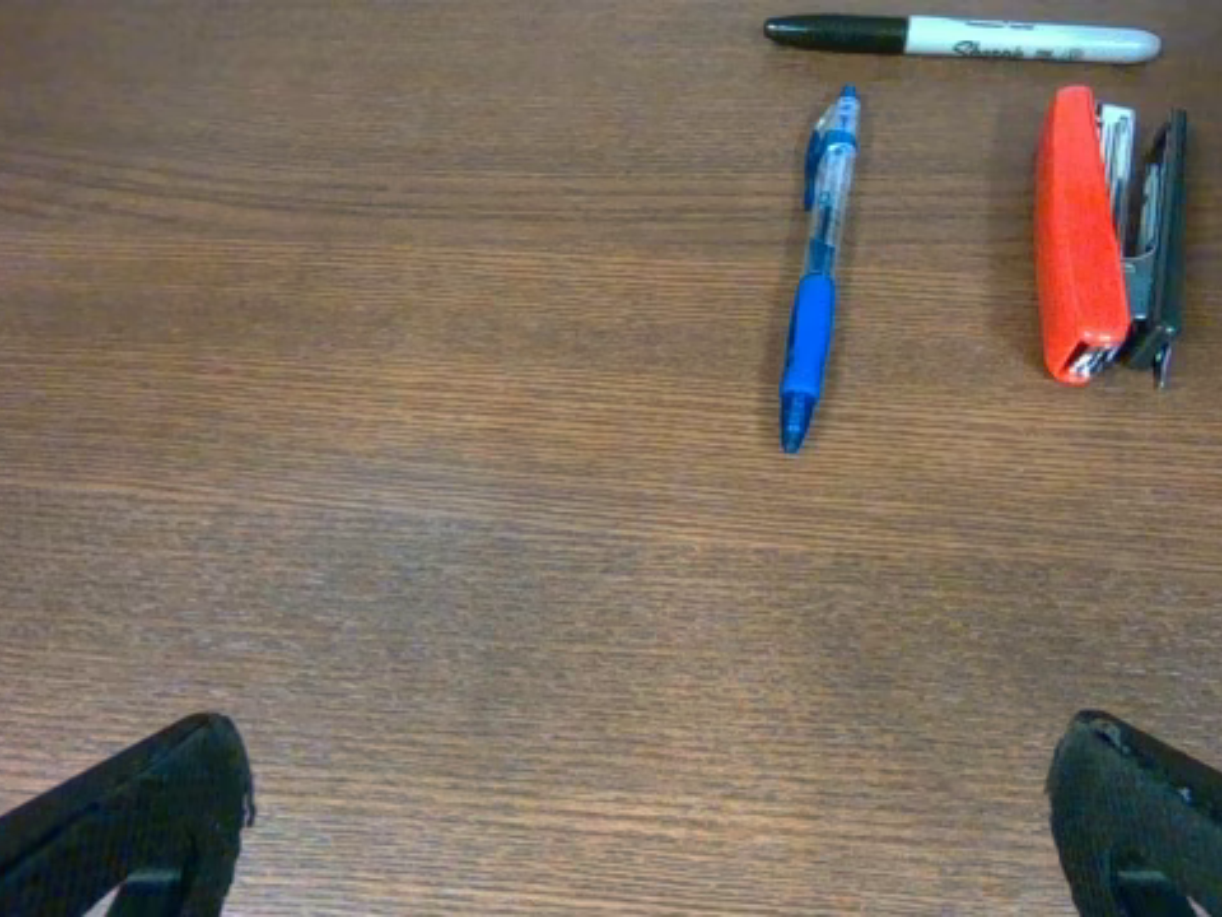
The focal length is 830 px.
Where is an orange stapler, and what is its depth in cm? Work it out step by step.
Pixel: (1106, 253)
Endpoints: (1038, 235), (1180, 238)
Size in the image = sqrt((1180 - 1038)^2 + (238 - 235)^2) = 142 px
Physical size: about 4.0 cm
Distance = focal length * physical size / size in the image = 830 * 4.0 / 142 = 23.4 cm
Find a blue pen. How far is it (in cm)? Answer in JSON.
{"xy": [828, 156], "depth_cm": 26.7}
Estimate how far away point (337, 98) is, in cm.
30.7
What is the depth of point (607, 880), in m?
0.18
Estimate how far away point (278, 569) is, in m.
0.22
